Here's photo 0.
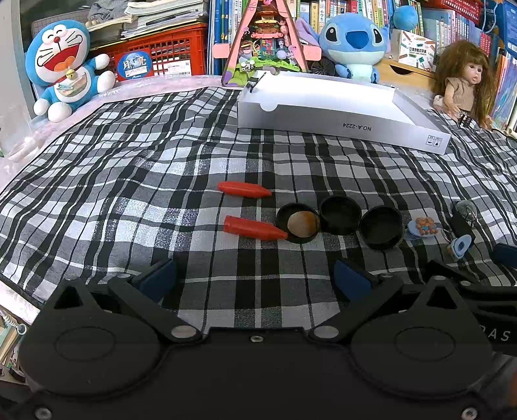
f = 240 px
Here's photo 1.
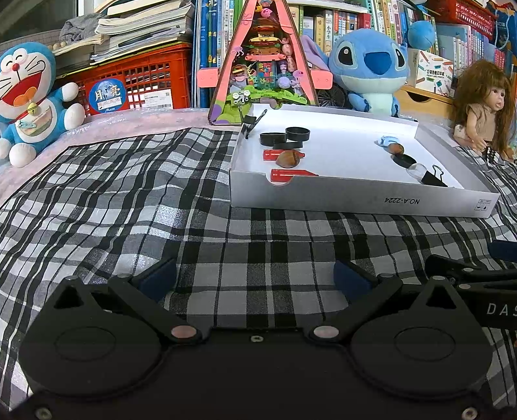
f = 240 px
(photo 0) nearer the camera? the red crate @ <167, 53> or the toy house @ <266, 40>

toy house

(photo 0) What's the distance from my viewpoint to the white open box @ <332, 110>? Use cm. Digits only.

26.1

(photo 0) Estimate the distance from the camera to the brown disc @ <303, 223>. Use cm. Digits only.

16.4

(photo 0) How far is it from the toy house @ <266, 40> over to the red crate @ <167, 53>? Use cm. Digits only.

24.9

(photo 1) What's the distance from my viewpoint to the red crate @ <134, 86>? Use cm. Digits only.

40.5

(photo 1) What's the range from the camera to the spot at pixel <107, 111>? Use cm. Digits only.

43.2

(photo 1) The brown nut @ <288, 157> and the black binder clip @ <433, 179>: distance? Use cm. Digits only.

17.3

